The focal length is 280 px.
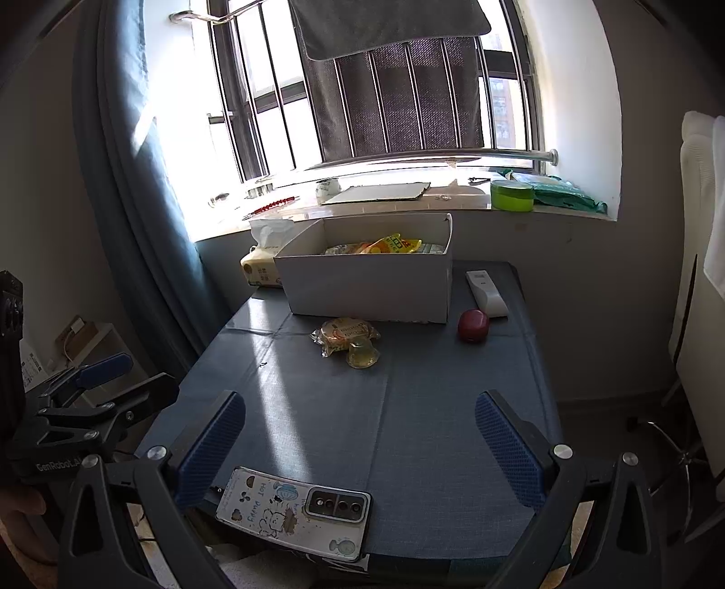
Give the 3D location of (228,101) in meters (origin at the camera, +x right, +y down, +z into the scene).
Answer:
(-0.556, -0.915, 0.847)

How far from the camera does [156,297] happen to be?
69.6cm

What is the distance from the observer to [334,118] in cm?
84.1

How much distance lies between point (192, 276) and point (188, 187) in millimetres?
298

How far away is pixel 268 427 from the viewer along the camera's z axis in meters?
0.32

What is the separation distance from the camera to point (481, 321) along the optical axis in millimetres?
381

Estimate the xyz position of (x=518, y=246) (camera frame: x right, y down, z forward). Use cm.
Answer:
(36.0, -15.0, 53.6)

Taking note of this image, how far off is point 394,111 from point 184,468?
1052mm

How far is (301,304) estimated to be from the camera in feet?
1.64

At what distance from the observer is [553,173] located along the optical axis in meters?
0.74

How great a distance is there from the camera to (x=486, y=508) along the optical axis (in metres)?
0.20

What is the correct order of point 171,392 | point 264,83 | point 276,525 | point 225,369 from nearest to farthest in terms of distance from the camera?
point 171,392, point 276,525, point 225,369, point 264,83

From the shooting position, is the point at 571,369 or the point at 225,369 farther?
the point at 571,369

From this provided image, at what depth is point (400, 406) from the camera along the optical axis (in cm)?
32.4

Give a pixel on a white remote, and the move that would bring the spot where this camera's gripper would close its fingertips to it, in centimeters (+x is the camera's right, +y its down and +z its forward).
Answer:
(487, 292), offset (21.7, -7.1, 30.1)

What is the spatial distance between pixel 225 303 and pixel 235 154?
2.149ft

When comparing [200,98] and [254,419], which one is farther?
[200,98]

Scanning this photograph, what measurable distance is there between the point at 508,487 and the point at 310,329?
385mm
